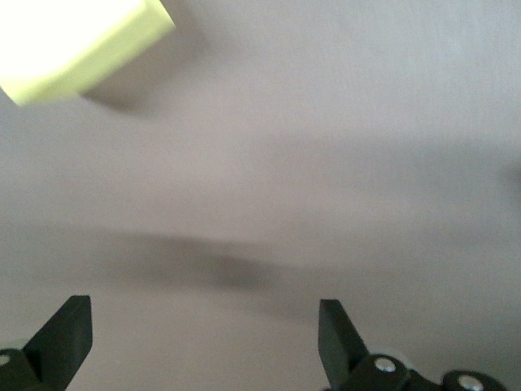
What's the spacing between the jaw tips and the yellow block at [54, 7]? approximately 13.3 cm
